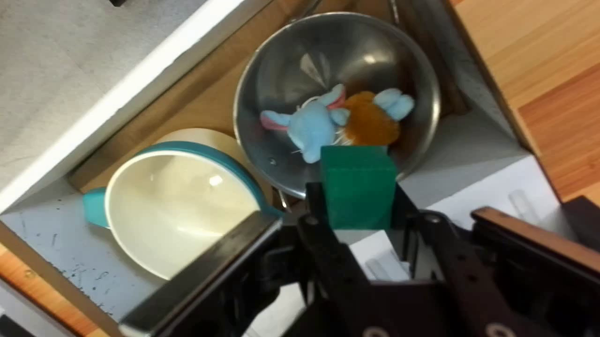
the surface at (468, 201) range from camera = 19.5 cm.
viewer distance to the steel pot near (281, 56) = 22.6 cm.
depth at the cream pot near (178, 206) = 32.3 cm.
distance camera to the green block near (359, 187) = 14.1 cm.
